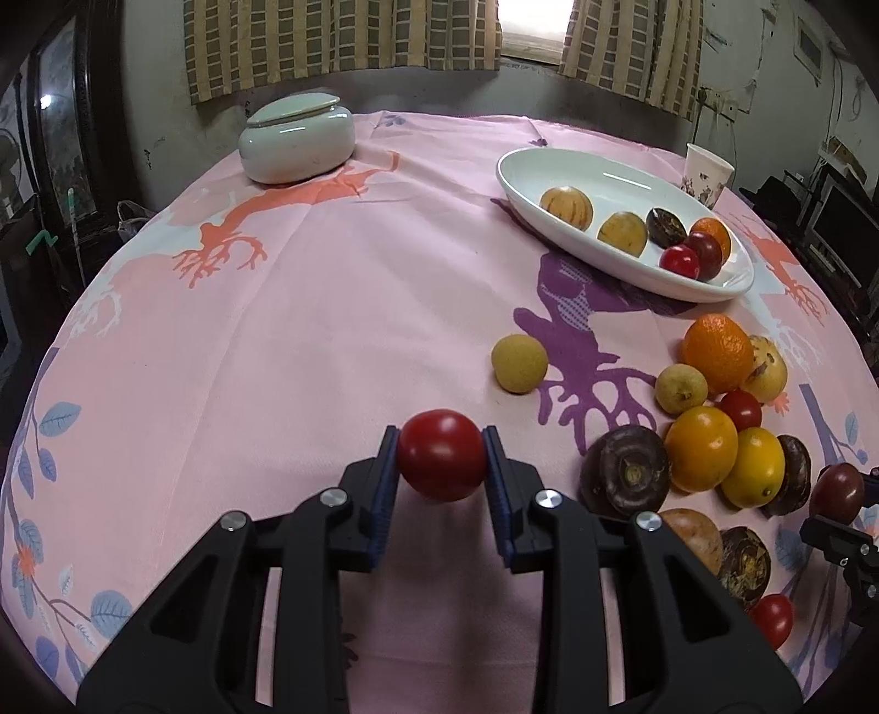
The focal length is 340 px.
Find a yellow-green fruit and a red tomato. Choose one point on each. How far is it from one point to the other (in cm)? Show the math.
Yellow-green fruit: at (520, 360), depth ≈ 14.4 cm
Red tomato: at (440, 450), depth ≈ 10.1 cm
Offset in the image plane ≈ 4.3 cm
Depth offset = 14.4 - 10.1 = 4.3 cm
Distance = sqrt(offset in the image plane^2 + depth offset^2) = sqrt(4.3^2 + 4.3^2) = 6.1 cm
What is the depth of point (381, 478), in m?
0.09
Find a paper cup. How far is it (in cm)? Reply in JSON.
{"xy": [700, 187], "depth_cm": 29.6}
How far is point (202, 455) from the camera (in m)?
0.12
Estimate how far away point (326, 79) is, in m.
0.71
